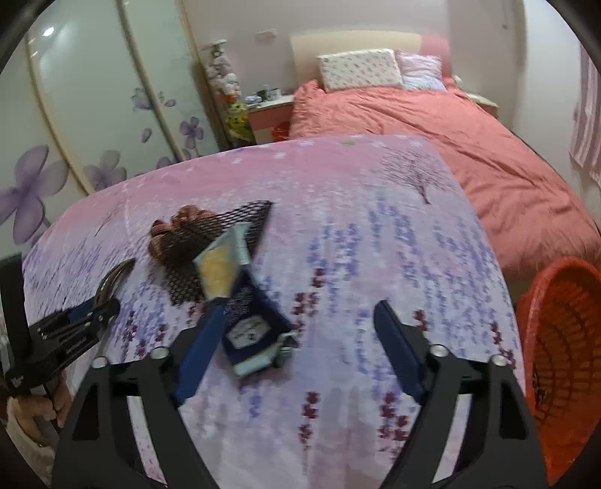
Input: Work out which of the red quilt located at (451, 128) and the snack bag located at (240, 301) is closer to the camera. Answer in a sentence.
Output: It's the snack bag.
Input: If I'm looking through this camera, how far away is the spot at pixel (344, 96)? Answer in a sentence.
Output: It's roughly 1360 mm from the lens.
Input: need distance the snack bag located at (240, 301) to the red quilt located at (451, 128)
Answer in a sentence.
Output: I get 1269 mm.
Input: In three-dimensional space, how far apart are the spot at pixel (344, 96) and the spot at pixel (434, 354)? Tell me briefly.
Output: Close to 1701 mm.
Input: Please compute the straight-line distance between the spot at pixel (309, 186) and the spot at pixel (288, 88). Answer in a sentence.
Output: The distance is about 1993 mm.
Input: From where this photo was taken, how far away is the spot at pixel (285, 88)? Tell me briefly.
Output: Somewhere near 1744 mm.
